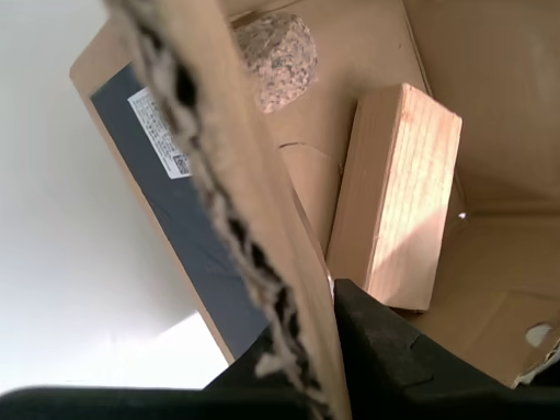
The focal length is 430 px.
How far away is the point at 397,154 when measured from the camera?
0.761 feet

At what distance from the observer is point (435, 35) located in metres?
0.292

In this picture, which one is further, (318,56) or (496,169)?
(496,169)

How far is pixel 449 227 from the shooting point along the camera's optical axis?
33.4 cm

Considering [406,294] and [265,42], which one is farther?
[406,294]

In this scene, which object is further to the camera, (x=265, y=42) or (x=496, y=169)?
(x=496, y=169)

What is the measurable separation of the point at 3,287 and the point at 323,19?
8.30 inches

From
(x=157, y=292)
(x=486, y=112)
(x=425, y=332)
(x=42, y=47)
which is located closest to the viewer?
(x=42, y=47)

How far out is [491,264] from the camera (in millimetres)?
272

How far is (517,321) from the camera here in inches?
8.52

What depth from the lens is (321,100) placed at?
24.9 cm

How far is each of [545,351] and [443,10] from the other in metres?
0.213

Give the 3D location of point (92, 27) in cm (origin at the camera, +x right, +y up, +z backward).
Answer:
(-7.8, 7.5, -18.2)

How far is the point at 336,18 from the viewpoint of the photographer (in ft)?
0.849

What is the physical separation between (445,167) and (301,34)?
0.115 metres

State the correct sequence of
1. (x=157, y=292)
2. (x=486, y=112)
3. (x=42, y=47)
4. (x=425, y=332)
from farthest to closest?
(x=486, y=112) → (x=425, y=332) → (x=157, y=292) → (x=42, y=47)

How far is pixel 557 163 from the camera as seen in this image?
10.77 inches

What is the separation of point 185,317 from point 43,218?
78 millimetres

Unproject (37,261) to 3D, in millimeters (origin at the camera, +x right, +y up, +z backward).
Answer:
(-97, -21, -172)

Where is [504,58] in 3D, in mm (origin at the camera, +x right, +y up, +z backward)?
(138, 93, -267)

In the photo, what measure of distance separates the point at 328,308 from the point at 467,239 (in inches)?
10.13

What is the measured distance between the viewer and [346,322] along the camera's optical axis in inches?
3.26

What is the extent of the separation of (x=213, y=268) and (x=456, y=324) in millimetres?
147
